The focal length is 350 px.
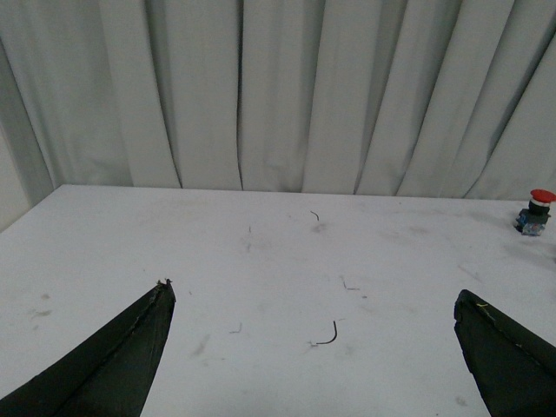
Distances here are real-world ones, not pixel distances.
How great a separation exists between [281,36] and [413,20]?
0.194 m

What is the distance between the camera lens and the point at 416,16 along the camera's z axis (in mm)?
494

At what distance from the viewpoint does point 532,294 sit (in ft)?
1.548

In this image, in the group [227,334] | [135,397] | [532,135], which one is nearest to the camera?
[135,397]

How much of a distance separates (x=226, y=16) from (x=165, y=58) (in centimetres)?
11.9

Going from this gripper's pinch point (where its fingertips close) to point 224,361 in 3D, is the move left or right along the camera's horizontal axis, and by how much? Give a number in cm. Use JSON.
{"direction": "left", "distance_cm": 6.6}

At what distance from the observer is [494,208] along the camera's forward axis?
2.217ft

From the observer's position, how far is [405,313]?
17.04 inches

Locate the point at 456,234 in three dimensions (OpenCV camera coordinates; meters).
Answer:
(0.307, 0.037, 0.593)

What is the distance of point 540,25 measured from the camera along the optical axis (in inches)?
19.66

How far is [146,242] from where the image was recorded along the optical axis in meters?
0.542

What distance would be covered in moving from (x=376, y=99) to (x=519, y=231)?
346mm

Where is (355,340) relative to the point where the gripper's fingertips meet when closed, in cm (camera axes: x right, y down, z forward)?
(8.0, 12.4, 29.4)

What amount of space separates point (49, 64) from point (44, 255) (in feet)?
0.998

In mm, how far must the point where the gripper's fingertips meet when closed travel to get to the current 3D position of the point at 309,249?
441

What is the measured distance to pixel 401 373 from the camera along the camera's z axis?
1.185ft

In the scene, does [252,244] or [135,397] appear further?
[252,244]

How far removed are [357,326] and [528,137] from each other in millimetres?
480

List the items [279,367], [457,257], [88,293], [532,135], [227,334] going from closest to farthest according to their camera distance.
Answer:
[279,367]
[227,334]
[88,293]
[457,257]
[532,135]

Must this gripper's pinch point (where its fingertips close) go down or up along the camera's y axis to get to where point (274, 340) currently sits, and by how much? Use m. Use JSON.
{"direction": "down", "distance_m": 0.122}

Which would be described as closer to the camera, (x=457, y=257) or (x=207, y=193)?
(x=457, y=257)

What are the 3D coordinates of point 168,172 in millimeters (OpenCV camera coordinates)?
(-213, -79, 670)

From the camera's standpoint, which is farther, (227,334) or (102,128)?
(102,128)

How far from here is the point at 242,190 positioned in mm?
700

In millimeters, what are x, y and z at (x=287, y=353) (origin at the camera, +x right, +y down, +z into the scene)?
(11, 152, 377)

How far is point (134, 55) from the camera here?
52.6cm

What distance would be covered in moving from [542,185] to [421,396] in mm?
556
